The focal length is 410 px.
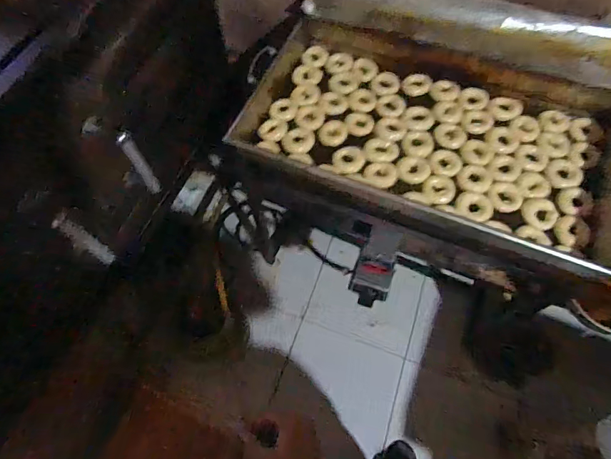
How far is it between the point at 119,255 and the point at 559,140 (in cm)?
111.0

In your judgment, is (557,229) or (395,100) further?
(395,100)

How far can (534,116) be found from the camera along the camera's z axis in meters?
1.048

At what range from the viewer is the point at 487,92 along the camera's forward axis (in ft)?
3.478

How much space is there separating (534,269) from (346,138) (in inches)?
26.15

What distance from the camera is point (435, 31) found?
3.617ft

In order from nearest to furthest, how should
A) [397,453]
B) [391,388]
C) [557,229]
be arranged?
[557,229], [397,453], [391,388]

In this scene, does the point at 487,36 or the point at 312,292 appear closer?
the point at 487,36

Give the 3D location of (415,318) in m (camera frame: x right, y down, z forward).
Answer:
(0.414, 0.333, 1.602)

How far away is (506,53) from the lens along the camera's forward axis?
1046 mm

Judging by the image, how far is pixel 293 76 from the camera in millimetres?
1122

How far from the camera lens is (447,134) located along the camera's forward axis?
1.014 metres

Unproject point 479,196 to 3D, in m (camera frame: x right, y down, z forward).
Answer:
(0.390, -0.075, 0.932)

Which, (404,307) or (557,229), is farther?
(404,307)

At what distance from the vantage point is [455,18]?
1071mm

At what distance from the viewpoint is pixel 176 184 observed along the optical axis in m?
1.211

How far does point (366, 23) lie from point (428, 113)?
0.334 metres

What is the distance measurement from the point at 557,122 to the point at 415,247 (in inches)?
18.44

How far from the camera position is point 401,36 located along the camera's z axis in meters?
1.134

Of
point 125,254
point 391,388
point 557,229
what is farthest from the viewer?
point 391,388

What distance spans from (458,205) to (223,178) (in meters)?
1.010

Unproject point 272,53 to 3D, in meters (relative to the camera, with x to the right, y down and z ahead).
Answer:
(-0.087, -0.458, 1.022)

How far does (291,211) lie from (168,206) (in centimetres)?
55.5
